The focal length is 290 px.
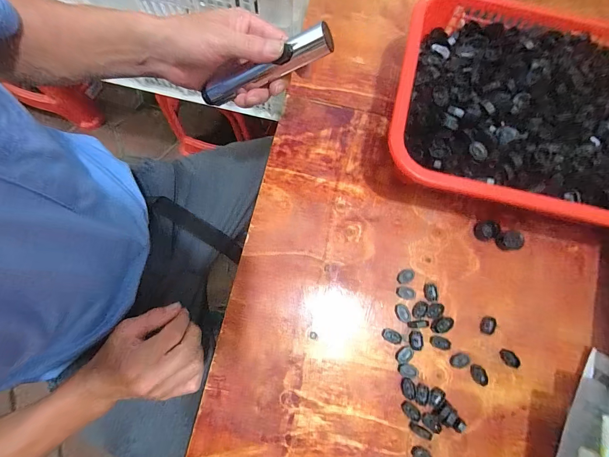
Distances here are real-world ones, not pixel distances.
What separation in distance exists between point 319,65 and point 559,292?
434 millimetres

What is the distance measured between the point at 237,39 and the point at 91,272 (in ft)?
0.869

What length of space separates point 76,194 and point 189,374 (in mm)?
221

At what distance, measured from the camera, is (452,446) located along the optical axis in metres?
0.321

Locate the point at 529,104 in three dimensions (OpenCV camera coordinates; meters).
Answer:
(0.243, -0.133, 0.317)

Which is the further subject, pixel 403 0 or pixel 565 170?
pixel 403 0

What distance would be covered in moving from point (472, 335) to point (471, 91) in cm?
28.0

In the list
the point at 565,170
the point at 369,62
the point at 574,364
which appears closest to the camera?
the point at 565,170

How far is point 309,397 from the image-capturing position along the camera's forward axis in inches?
12.98

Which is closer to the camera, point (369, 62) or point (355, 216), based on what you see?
point (355, 216)

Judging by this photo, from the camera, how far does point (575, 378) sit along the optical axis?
339mm

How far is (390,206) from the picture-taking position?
382 millimetres

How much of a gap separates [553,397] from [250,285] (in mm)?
373

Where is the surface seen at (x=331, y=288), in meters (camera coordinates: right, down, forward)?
(0.033, 0.073, 0.358)

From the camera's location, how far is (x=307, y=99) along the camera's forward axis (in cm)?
41.6

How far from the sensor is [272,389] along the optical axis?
1.084 ft

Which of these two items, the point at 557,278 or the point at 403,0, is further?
the point at 403,0

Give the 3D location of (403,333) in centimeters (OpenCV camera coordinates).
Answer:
(11.6, 12.4, 34.5)

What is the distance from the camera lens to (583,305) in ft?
1.183

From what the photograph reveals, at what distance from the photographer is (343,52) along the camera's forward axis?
427 mm

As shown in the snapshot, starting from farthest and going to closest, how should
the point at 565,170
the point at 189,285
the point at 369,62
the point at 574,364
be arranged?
the point at 189,285 > the point at 369,62 > the point at 574,364 > the point at 565,170

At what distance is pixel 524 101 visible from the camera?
1.041 feet

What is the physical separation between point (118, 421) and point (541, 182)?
1.906 feet
